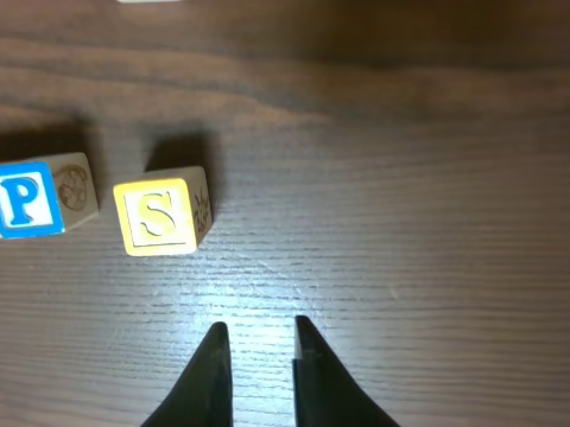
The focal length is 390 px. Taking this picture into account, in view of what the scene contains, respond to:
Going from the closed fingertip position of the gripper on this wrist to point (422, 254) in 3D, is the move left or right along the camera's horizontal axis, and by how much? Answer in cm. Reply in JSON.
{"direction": "right", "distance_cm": 7.0}

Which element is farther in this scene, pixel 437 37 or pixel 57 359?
pixel 57 359

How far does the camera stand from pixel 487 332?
0.19 m

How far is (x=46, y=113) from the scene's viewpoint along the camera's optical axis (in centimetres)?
16.8

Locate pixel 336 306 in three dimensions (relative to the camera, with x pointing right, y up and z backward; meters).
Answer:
(0.024, -0.045, -0.188)

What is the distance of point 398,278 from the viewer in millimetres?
183

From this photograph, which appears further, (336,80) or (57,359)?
(57,359)

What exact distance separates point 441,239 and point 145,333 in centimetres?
15.2

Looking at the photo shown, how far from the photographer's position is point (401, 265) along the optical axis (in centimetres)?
18.1

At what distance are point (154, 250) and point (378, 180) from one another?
0.324ft

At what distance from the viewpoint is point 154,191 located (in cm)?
14.3

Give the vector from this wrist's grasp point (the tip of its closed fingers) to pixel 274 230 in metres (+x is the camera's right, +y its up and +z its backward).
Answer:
(0.004, 0.026, -0.084)

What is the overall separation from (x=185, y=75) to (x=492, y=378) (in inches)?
7.95

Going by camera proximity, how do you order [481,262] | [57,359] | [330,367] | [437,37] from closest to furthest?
[330,367]
[437,37]
[481,262]
[57,359]

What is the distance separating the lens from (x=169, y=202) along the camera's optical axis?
14.4cm

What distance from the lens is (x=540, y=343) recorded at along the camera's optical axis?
188mm

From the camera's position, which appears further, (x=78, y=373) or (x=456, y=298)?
(x=78, y=373)

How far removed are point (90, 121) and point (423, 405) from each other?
21.2 centimetres

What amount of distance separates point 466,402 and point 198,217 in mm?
161

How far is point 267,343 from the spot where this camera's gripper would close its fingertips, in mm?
104

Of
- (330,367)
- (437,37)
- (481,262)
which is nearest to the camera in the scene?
(330,367)

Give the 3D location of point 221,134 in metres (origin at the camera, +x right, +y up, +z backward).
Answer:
(-0.028, 0.035, -0.168)

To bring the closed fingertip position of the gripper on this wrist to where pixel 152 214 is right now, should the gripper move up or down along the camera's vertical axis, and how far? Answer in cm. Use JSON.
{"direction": "up", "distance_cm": 3.4}

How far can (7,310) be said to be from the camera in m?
0.20

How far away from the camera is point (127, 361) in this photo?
0.659 feet

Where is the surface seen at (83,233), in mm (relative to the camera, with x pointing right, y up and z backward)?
(-100, -10, -182)

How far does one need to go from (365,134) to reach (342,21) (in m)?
0.05
